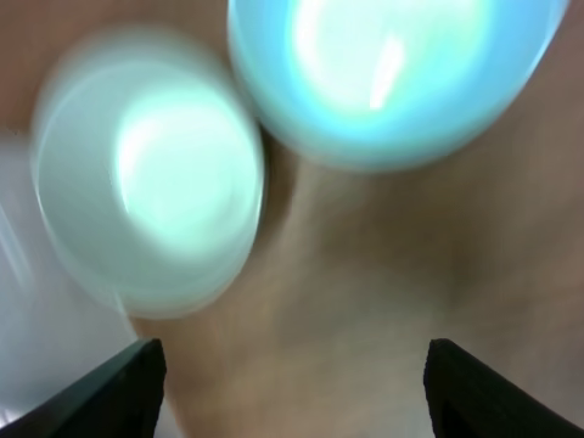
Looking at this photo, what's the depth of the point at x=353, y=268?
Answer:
8.2 in
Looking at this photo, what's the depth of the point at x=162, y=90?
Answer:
8.3 in
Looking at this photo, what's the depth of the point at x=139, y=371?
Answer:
3.2 in
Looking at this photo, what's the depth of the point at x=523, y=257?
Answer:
7.4 in
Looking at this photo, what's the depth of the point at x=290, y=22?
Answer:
7.6 in
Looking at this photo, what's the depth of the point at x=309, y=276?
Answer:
8.4 in
